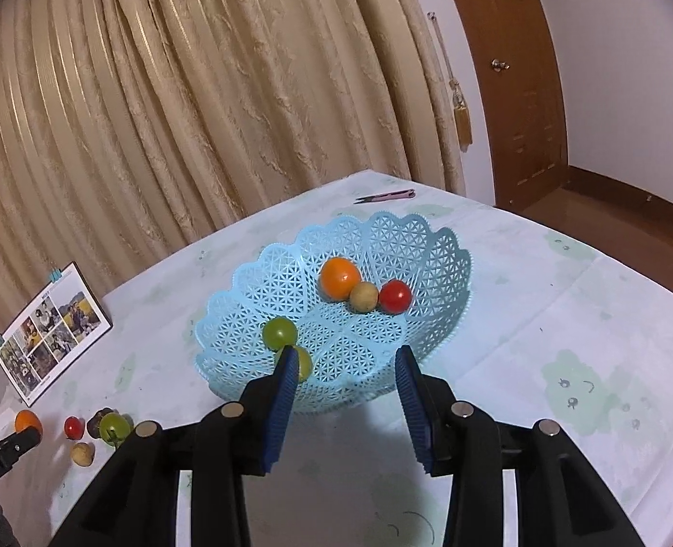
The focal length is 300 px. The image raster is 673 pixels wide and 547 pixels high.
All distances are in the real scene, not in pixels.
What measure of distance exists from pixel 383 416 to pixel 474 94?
4.941 feet

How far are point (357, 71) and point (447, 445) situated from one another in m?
1.069

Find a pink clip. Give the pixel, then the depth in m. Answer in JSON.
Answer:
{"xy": [386, 197], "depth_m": 0.455}

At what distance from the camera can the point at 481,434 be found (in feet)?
0.201

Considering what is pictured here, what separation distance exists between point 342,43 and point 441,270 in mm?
950

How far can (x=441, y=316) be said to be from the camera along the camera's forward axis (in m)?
0.189

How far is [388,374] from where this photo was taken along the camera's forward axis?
0.611ft

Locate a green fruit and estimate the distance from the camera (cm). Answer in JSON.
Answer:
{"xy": [115, 427], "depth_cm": 18.5}

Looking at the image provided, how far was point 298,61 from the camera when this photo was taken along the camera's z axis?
77.6 centimetres

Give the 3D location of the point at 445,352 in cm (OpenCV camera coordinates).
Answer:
(7.6, 5.5, 19.2)

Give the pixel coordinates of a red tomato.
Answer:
(74,427)

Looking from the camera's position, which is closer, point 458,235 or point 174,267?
point 458,235

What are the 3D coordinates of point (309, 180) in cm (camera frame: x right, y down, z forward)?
(-8.4, -28.7, 88.5)

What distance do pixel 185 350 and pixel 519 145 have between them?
187.8cm

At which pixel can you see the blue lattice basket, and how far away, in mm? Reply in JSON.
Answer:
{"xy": [396, 243], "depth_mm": 268}

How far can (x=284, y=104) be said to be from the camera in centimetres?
74.1

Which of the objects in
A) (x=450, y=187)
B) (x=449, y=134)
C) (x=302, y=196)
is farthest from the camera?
(x=450, y=187)

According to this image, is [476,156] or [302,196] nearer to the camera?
[302,196]

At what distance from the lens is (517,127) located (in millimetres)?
1338

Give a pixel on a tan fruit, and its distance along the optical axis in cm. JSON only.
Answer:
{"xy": [363, 296], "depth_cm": 23.7}

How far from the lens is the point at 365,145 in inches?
38.25

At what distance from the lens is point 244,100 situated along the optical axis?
0.793m
